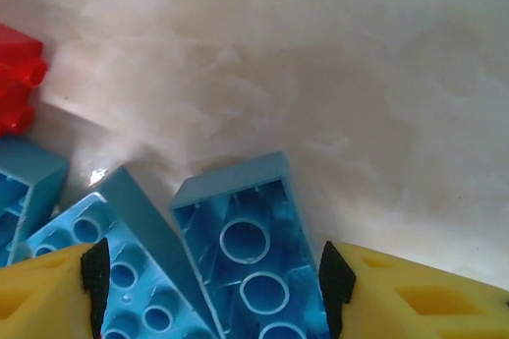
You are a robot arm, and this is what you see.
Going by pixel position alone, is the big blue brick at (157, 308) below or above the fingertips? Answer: Below.
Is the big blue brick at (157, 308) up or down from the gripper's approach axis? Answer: Down.
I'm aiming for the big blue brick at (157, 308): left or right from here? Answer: Left.
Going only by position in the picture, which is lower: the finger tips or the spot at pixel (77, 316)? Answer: The spot at pixel (77, 316).
